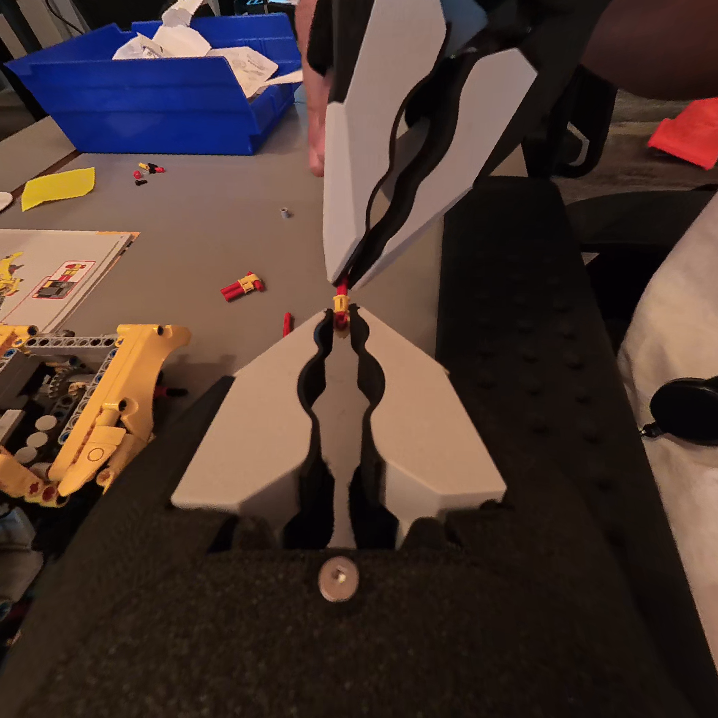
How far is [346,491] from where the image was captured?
0.180 m

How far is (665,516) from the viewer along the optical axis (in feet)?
0.498

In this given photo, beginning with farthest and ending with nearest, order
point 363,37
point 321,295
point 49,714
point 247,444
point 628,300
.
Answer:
point 628,300 → point 321,295 → point 363,37 → point 247,444 → point 49,714

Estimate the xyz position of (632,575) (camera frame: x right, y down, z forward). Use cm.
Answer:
(10.5, 8.2, 13.9)

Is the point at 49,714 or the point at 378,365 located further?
the point at 378,365

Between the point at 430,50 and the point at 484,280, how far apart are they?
15.5cm

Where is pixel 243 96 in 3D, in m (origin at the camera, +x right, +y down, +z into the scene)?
(-0.128, -0.288, 0.354)

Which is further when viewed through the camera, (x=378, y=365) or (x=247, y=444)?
(x=378, y=365)

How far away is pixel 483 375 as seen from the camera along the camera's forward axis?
0.635 feet

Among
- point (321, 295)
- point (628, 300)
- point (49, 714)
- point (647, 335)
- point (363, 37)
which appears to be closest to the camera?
point (49, 714)

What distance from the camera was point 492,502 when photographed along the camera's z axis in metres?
0.067

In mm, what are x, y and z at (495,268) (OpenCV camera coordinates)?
(97, -66, 245)

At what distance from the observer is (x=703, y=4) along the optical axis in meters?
0.205

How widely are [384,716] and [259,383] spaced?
0.068 m

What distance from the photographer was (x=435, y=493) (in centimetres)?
6.7

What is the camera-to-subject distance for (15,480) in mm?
131

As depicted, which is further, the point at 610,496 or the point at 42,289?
the point at 42,289

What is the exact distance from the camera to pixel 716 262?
0.191m

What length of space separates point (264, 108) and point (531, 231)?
34.4 centimetres

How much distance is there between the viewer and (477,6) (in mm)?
114

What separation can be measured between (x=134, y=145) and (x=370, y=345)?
52.0 centimetres

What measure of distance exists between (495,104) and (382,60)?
0.045 metres

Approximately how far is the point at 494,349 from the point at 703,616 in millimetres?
137
